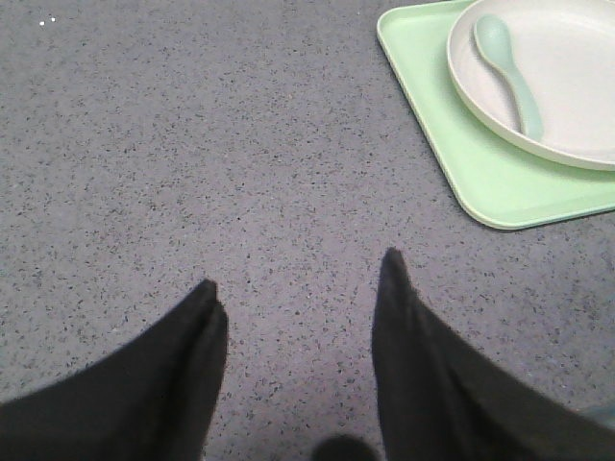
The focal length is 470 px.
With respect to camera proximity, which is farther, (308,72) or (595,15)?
(595,15)

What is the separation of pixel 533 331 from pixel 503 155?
0.488ft

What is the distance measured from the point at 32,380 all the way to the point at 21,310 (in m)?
0.049

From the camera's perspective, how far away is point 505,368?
0.294 m

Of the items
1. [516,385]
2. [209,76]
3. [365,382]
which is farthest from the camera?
[209,76]

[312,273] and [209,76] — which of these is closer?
[312,273]

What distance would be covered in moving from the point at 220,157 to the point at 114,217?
93 mm

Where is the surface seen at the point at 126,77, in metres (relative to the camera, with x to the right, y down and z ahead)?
(-0.168, -0.122, 0.437)

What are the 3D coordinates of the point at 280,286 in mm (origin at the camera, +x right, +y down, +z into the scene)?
(-19, 53, 322)

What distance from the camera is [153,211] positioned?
355mm

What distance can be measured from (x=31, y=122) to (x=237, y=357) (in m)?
0.275

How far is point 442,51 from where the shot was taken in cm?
46.1

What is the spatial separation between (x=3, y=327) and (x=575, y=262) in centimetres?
38.7

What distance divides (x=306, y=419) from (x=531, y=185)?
0.245m

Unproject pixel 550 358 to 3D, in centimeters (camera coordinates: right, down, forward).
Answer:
(15.2, 9.4, 29.8)

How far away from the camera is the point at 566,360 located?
29.8cm

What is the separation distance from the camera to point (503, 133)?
0.378 metres

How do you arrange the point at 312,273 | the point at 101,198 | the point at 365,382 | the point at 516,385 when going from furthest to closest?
the point at 101,198 > the point at 312,273 > the point at 365,382 > the point at 516,385

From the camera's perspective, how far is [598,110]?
0.420m

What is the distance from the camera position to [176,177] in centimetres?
37.4

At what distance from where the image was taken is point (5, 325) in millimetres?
305

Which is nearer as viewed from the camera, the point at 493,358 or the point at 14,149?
the point at 493,358

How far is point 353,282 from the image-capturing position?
0.325 m
